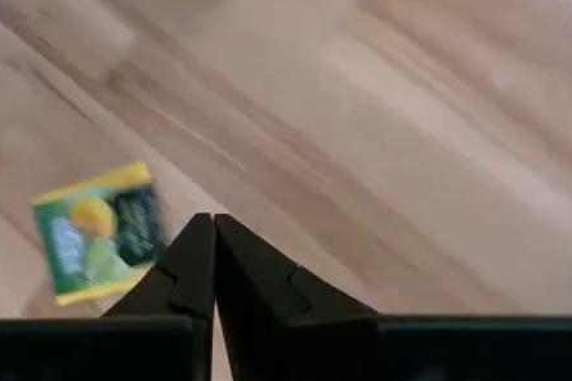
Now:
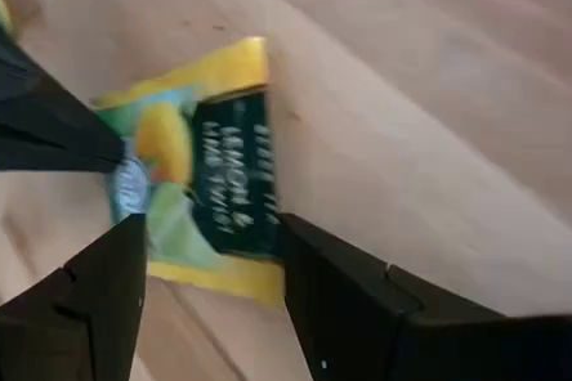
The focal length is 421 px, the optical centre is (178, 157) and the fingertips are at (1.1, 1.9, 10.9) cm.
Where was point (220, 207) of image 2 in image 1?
[134, 243]
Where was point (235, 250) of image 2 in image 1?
[142, 263]
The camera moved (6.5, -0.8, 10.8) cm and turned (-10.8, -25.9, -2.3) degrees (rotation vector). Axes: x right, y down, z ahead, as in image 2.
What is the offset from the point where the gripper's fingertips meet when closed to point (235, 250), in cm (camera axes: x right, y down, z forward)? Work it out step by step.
Same point in image 1: (142, 263)
Lens distortion: small
Corrected for the turn = (142, 263) rotated by (10.8, 25.9, 2.3) degrees = (335, 187)
Disparity in x = 335 - 235 = 100 px
Pixels from centre = 335 - 178 = 157 px
Depth = (focal length * move right - pixels from centre * move ahead) / disparity = (421 * 6.5 - 157 * 10.8) / 100 = (2736.5 - 1695.6) / 100 = 1040.9 / 100 = 10.4 cm
Right of the camera = (x - centre x) * depth / focal length = (235 - 178) * 10.4 / 421 = 1.4 cm
Down from the camera = (y - centre y) * depth / focal length = (250 - 157) * 10.4 / 421 = 2.3 cm
Offset = (right, down, depth) - fingertips = (1.4, 2.3, 10.4) - (1.1, 1.9, 10.9) = (0.3, 0.4, -0.5) cm
Would the fingertips close on that exact spot? yes
